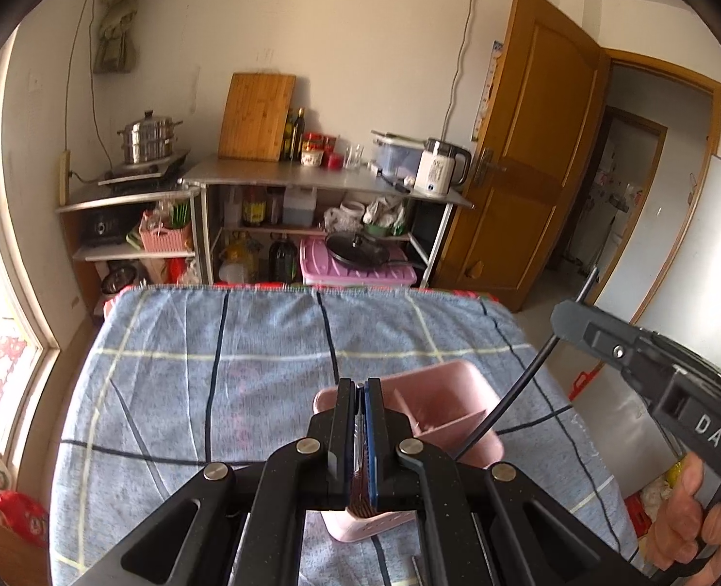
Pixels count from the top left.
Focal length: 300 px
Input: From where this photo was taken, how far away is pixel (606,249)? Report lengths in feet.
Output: 9.4 feet.
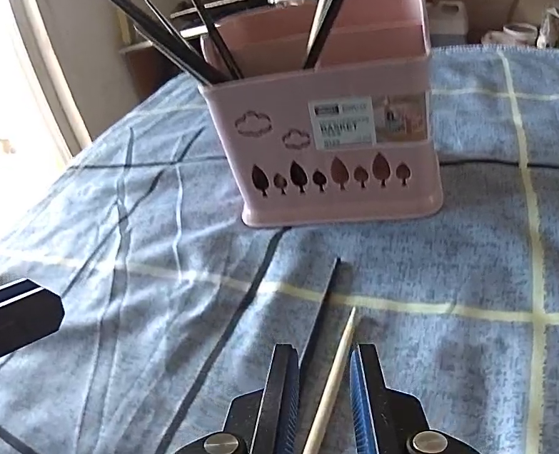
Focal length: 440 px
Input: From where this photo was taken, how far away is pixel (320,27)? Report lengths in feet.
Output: 0.8 feet.
